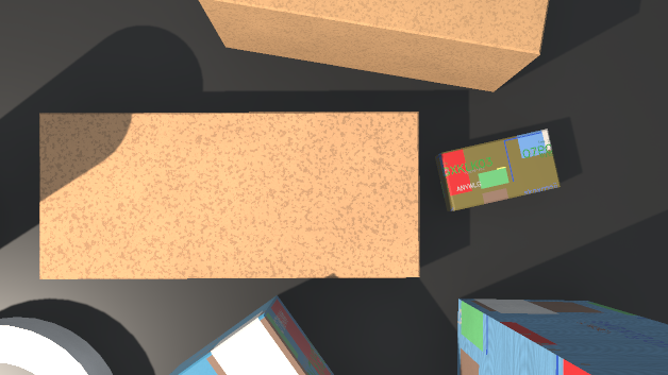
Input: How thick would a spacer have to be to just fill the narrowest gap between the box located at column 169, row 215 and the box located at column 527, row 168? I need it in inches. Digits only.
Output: 0.5
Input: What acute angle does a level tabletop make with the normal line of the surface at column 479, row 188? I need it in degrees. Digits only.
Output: 90
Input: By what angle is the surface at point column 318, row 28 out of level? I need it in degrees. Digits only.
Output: 90
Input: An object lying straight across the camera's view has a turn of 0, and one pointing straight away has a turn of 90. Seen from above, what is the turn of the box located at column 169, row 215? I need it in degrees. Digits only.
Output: 0
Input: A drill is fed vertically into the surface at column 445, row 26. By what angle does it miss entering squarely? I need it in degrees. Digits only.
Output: 0
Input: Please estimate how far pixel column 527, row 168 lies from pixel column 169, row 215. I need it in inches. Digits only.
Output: 6.8
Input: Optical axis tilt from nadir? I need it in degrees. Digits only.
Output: 3
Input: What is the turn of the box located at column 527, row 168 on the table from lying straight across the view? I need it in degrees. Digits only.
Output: 13
